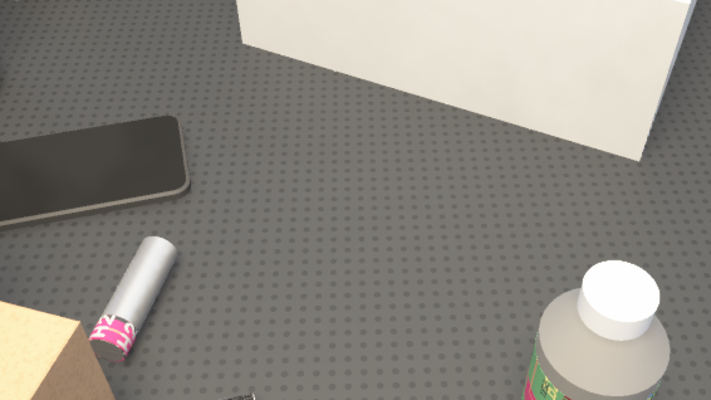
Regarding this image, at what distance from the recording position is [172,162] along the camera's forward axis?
1.739ft

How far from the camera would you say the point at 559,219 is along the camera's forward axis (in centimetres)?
50.2

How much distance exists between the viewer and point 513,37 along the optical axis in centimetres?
51.4

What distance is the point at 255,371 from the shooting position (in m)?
0.43

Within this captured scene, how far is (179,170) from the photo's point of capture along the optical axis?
52.5 centimetres

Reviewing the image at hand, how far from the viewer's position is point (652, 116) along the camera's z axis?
507 mm

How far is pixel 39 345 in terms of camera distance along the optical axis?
34.5cm

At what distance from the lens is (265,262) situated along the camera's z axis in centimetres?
48.4

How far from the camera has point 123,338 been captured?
16.96 inches
